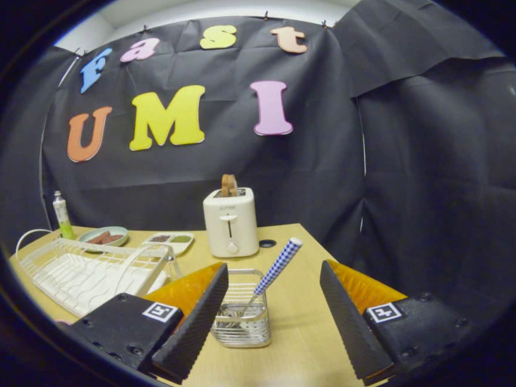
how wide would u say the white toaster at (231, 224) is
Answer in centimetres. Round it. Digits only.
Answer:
12
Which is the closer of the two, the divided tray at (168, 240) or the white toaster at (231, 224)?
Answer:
white toaster
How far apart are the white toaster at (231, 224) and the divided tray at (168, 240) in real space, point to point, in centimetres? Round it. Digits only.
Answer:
28
